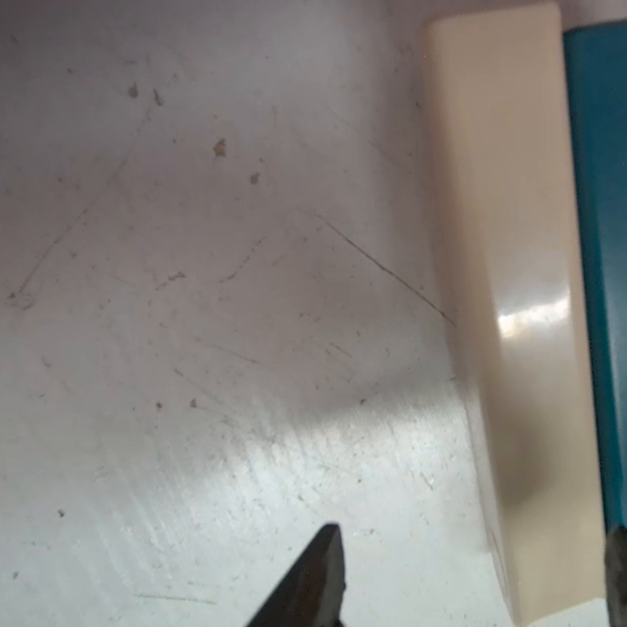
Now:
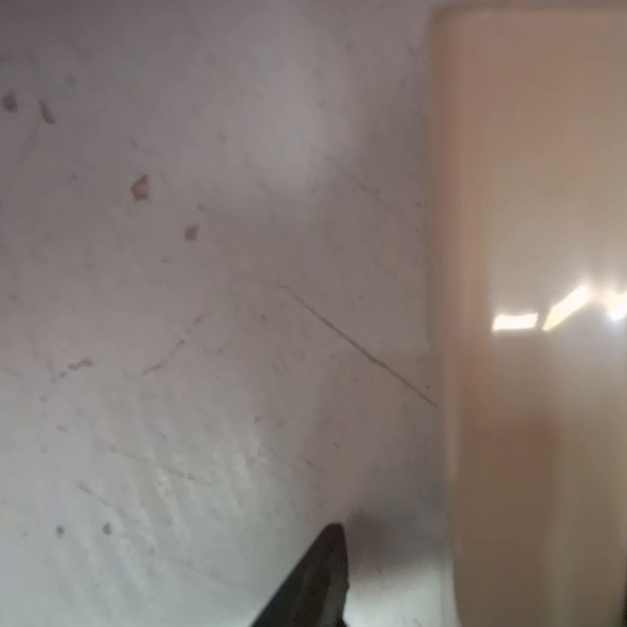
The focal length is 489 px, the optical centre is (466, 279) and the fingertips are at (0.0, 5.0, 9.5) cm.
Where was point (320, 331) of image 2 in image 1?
[345, 247]
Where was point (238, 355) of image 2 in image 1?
[287, 267]
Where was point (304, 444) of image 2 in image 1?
[335, 334]
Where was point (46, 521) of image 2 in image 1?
[149, 398]
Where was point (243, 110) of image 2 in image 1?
[289, 92]
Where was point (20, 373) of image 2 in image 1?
[134, 284]
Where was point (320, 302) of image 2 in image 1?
[344, 226]
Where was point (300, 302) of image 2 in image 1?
[330, 226]
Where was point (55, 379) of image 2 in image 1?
[158, 288]
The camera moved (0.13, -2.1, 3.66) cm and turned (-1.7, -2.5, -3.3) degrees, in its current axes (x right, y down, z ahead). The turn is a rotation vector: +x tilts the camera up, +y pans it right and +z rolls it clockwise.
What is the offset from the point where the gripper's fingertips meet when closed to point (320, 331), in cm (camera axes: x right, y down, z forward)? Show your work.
Same point in image 1: (345, 247)
Lens distortion: small
Corrected for the turn = (345, 247) rotated by (1.7, 2.5, 3.3) degrees = (370, 227)
Disparity in y = 227 - 331 = -104 px
Pixels from centre = 227 - 279 = -52 px
Depth = (focal length * move down - pixels from centre * move ahead) / disparity = (489 * (-2.1) - (-52) * 3.66) / (-104) = (-1026.9 - (-190.32)) / (-104) = -836.58 / (-104) = 8.0 cm
Right of the camera = (x - centre x) * depth / focal length = (320 - 466) * 8.0 / 489 = -2.4 cm
Down from the camera = (y - centre y) * depth / focal length = (331 - 279) * 8.0 / 489 = 0.9 cm
Offset = (right, down, depth) - fingertips = (-2.4, 0.9, 8.0) - (0.0, 5.0, 9.5) = (-2.4, -4.1, -1.5) cm
Between the fingers? no
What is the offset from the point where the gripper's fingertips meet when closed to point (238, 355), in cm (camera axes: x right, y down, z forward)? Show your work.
Same point in image 1: (287, 267)
Lens distortion: small
Corrected for the turn = (287, 267) rotated by (1.7, 2.5, 3.3) degrees = (312, 243)
Disparity in y = 243 - 355 = -112 px
Pixels from centre = 243 - 279 = -36 px
Depth = (focal length * move down - pixels from centre * move ahead) / disparity = (489 * (-2.1) - (-36) * 3.66) / (-112) = (-1026.9 - (-131.76)) / (-112) = -895.14 / (-112) = 8.0 cm
Right of the camera = (x - centre x) * depth / focal length = (238 - 466) * 8.0 / 489 = -3.7 cm
Down from the camera = (y - centre y) * depth / focal length = (355 - 279) * 8.0 / 489 = 1.2 cm
Offset = (right, down, depth) - fingertips = (-3.7, 1.2, 8.0) - (0.0, 5.0, 9.5) = (-3.7, -3.8, -1.5) cm
Between the fingers? no
